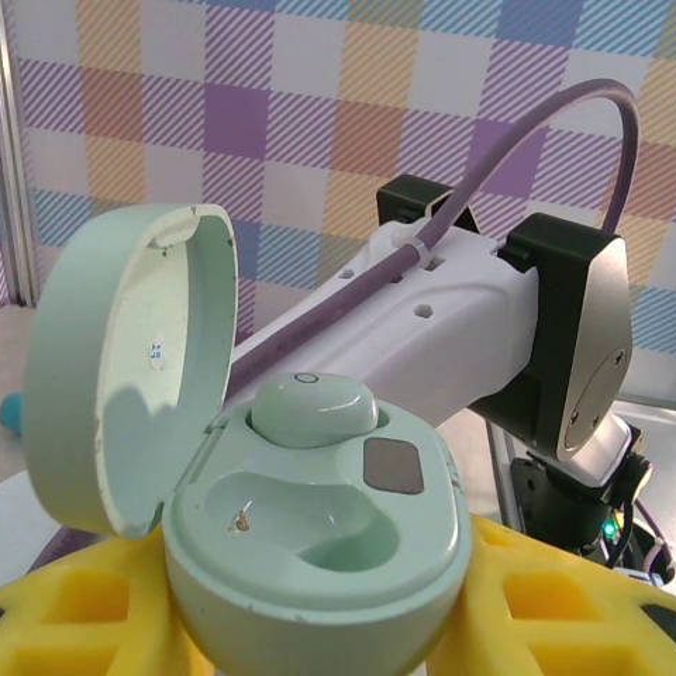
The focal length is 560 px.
Query: Which word wrongly describes where the mint earbud near (302,409) is relative to the lid, left or right?
Result: left
Query: Suppose someone exchanges the positions of the lid and the mint earbud near (302,409); where would the mint earbud near (302,409) sit relative to the lid in the photo, left or right?
Result: left
